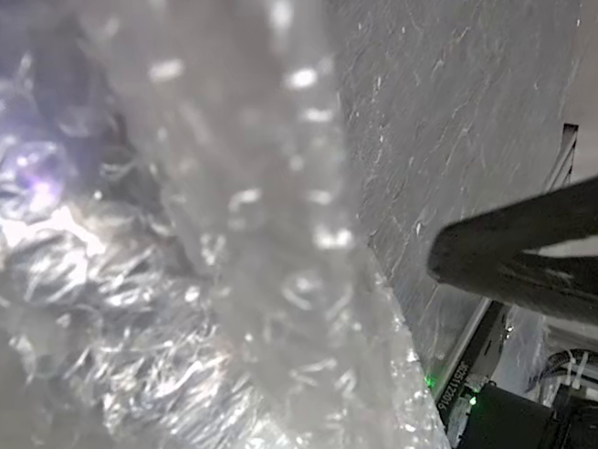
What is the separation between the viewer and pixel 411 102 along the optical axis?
0.914 feet

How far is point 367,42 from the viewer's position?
0.230 metres

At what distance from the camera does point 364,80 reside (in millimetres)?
236

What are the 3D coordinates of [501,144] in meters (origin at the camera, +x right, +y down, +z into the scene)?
(0.126, -0.047, 0.428)

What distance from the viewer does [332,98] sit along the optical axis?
0.215 m

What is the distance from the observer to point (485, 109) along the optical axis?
37.5 cm

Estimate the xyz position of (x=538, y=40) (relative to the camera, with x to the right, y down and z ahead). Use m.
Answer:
(0.152, -0.112, 0.443)

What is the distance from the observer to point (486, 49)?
35.1cm

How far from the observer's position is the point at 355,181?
0.817 feet

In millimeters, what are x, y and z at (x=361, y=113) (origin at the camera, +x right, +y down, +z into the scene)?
(21, -38, 240)

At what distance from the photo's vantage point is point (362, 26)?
0.740 feet

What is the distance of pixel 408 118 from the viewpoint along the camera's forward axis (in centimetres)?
28.0
